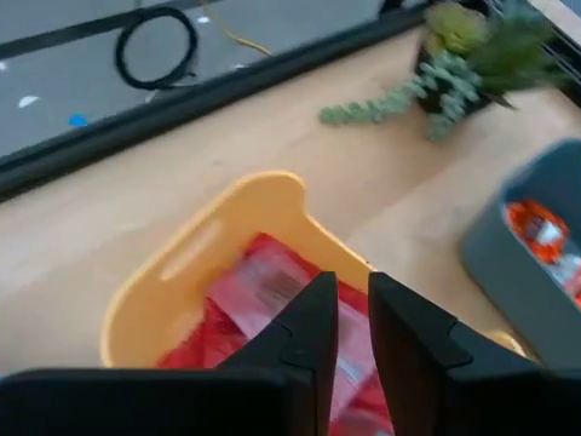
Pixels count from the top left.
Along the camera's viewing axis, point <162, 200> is 30.4 centimeters out.
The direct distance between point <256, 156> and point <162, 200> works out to 8.3 centimeters.
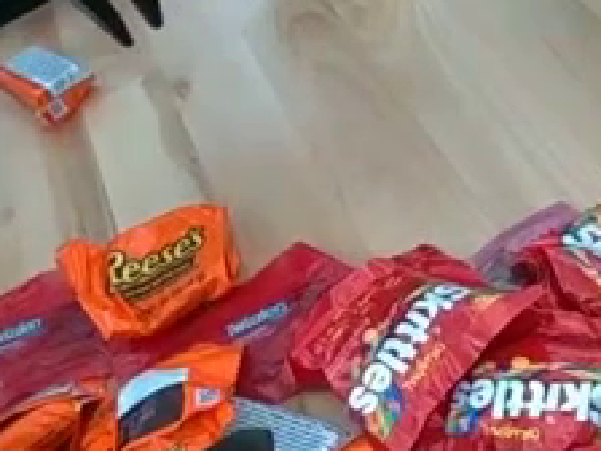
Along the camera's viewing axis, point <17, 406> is 35.5 centimeters out.
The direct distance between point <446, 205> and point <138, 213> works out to 14.8 centimeters.
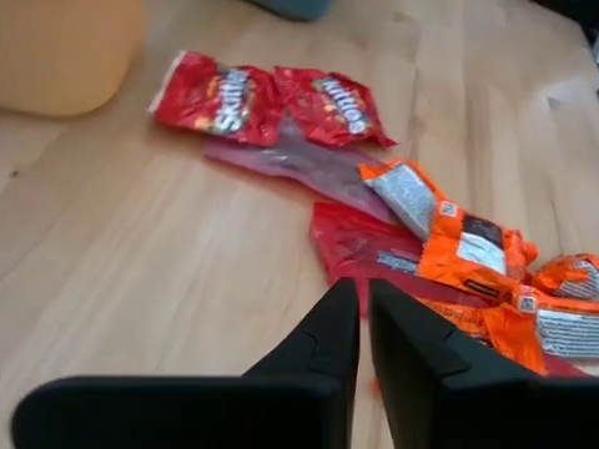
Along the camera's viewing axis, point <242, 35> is 31.0 centimeters out.
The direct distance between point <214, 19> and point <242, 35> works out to 2.5 centimeters.
